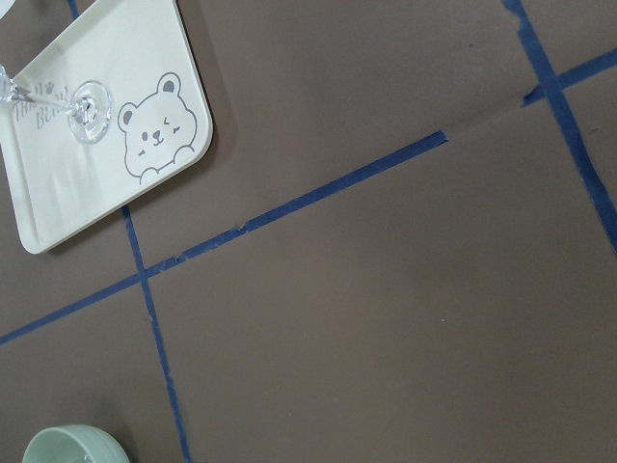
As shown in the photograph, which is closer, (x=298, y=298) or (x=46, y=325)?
(x=298, y=298)

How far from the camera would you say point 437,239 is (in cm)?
32.2

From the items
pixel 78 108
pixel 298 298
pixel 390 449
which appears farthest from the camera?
pixel 78 108

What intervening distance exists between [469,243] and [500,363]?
0.08 metres

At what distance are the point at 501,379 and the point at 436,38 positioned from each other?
9.63 inches

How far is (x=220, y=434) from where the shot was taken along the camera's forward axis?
1.339 feet

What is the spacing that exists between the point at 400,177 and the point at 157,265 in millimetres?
261

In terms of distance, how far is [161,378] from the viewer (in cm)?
44.3

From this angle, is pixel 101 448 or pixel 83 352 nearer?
pixel 101 448

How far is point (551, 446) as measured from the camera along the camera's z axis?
28.6cm

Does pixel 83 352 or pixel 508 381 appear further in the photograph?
pixel 83 352

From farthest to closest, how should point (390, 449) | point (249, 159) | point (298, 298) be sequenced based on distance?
1. point (249, 159)
2. point (298, 298)
3. point (390, 449)

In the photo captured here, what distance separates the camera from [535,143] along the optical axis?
0.29 meters

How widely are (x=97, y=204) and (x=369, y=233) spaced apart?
0.32 metres

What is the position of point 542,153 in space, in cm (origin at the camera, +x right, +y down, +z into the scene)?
(15.2, -5.0, 29.1)

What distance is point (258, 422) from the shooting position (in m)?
0.39

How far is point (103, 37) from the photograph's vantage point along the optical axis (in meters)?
0.49

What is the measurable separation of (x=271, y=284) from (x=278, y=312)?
0.03 meters

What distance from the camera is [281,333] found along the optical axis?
14.98 inches

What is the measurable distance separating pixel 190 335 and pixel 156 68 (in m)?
0.27

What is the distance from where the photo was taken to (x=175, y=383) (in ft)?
1.43

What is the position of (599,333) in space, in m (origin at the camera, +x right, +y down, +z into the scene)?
(0.179, 0.064, 0.275)

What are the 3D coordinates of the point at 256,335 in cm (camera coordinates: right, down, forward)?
(-4.6, 9.2, 39.2)
